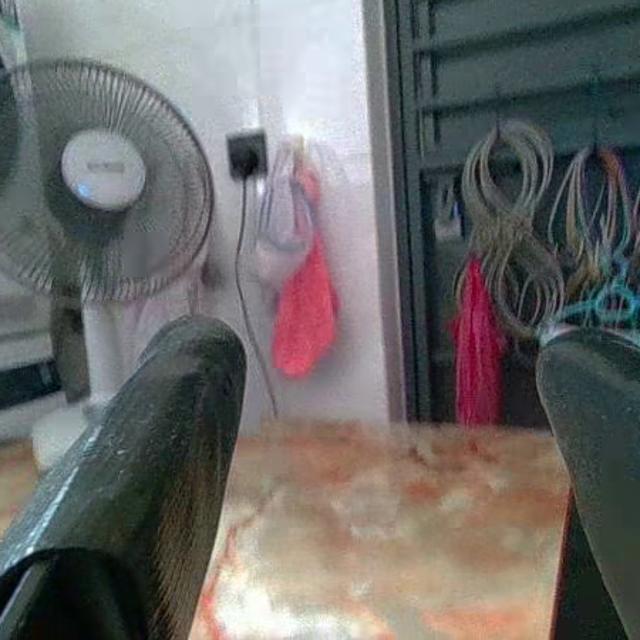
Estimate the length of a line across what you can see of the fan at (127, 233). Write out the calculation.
Physical span ~ 28.9 cm
Edges: (9, 274), (210, 205)
Apparent span = sqrt((210 - 9)**2 + (274 - 205)**2) = 213 px
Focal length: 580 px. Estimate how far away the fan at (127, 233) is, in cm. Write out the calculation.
Distance = focal length * physical span / apparent span = 580 * 28.9 / 213 = 78.7 cm
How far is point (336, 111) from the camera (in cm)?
104.2
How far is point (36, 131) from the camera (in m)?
0.762
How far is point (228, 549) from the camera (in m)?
0.539
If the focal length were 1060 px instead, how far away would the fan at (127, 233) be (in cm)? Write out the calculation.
Distance = focal length * physical span / apparent span = 1060 * 28.9 / 213 = 143.8 cm
